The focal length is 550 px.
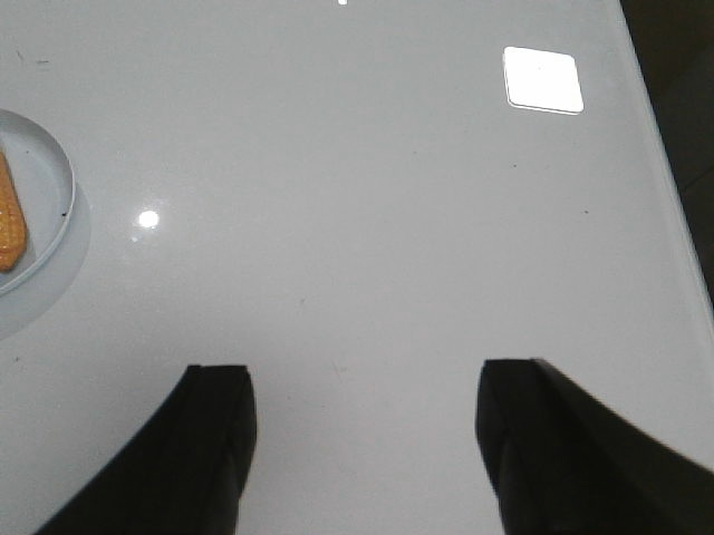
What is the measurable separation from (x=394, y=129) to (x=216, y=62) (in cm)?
18.4

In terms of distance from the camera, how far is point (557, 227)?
50.2 centimetres

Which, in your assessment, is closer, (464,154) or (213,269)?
(213,269)

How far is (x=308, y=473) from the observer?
0.374 metres

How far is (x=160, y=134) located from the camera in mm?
486

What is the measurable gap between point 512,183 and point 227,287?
0.920 ft

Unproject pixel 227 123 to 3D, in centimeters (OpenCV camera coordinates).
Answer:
(-11.5, -12.0, 50.2)

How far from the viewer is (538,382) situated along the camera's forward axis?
10.4 centimetres

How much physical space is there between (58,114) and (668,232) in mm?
562

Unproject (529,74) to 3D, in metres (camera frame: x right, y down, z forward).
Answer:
(0.189, -0.194, 0.593)

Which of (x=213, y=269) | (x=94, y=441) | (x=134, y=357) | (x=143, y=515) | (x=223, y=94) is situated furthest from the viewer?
(x=223, y=94)

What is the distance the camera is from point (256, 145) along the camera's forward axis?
1.624 feet

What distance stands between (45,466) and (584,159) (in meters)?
0.519

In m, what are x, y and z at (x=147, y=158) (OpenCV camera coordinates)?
(-0.176, -0.082, 0.472)

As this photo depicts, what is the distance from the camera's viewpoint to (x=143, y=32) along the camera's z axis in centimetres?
53.9

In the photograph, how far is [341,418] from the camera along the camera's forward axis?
1.294 ft

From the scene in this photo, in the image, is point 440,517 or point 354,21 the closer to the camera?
point 440,517

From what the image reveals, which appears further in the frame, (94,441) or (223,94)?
(223,94)

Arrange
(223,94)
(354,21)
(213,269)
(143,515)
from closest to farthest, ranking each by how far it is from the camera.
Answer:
(143,515) < (213,269) < (223,94) < (354,21)

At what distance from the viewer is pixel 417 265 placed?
1.516 feet

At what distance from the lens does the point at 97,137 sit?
1.559 ft

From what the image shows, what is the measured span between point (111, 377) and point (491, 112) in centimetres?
42.2

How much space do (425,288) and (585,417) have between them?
36.4 centimetres
